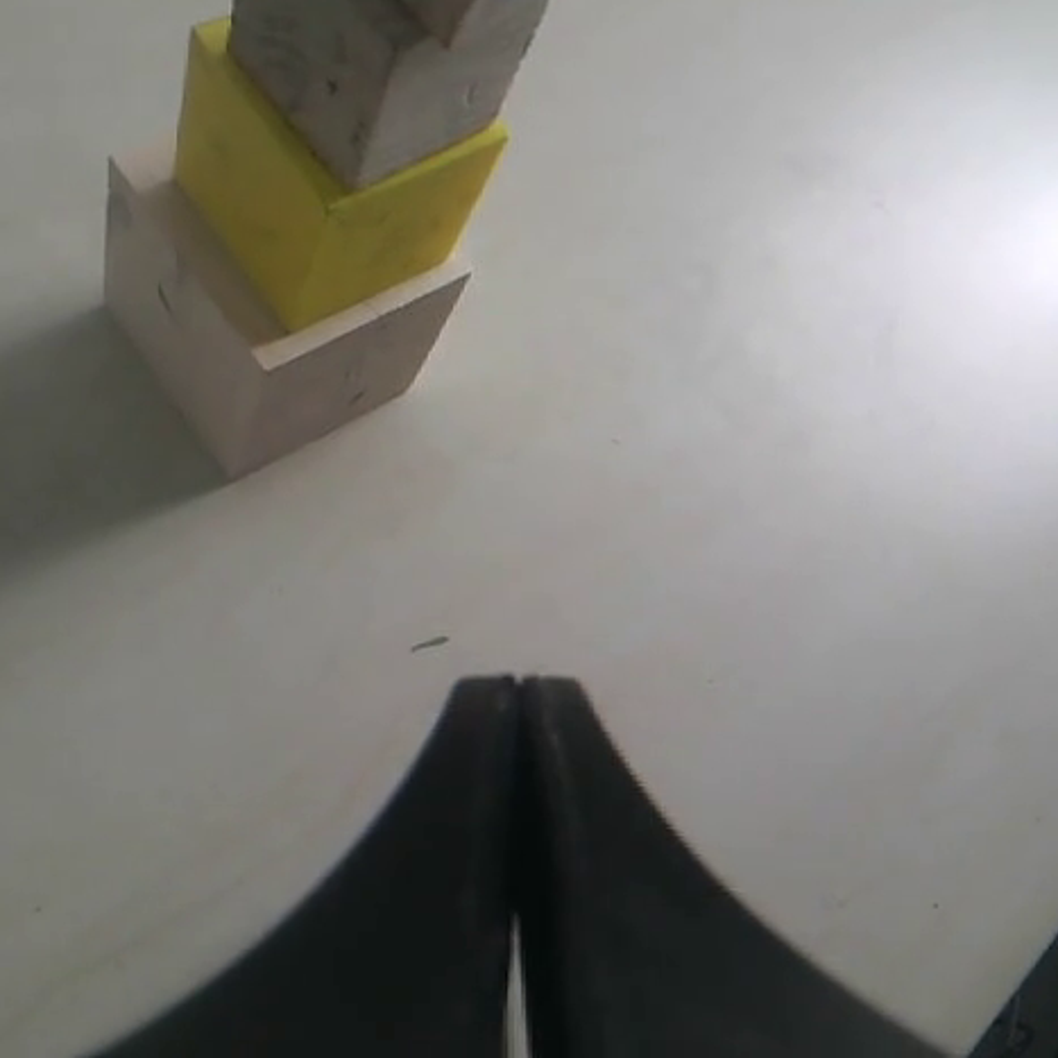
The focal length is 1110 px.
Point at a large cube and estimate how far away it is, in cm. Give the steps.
Position in the image: (318, 248)
Edges: (179, 145), (455, 248)
Span in the image = √((455 - 179)² + (248 - 145)²) = 295 px
Physical span ≈ 8.2 cm
Distance from the camera = focal length · physical span / span in the image = 1110 · 8.2 / 295 = 30.9 cm
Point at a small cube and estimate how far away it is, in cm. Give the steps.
Position in the image: (377, 96)
Edges: (235, 58), (501, 104)
Span in the image = √((501 - 235)² + (104 - 58)²) = 270 px
Physical span ≈ 6.6 cm
Distance from the camera = focal length · physical span / span in the image = 1110 · 6.6 / 270 = 27.1 cm
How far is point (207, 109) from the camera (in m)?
0.290
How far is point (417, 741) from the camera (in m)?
0.362
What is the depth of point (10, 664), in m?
0.332
